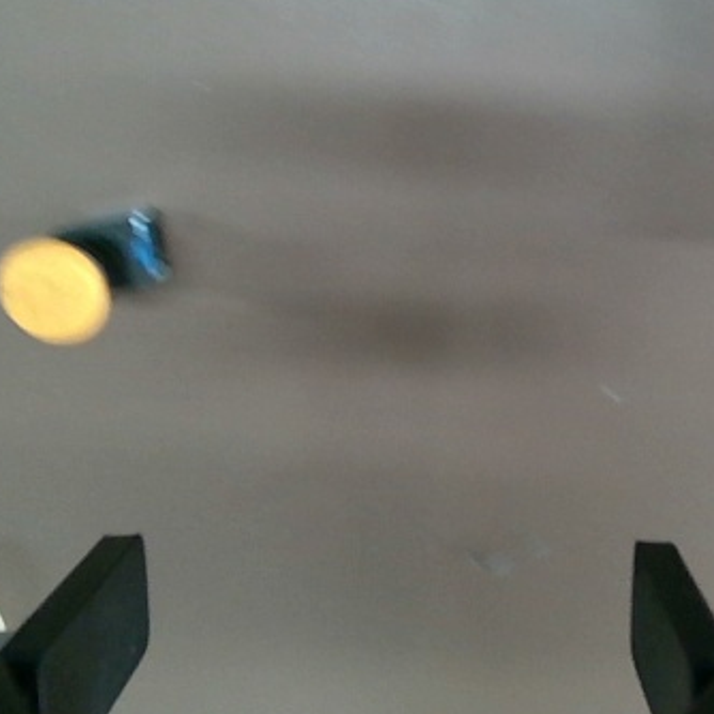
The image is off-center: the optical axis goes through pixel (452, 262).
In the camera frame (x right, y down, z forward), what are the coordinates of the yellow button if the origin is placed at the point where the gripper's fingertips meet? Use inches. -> (-5.4, -2.0, 5.4)
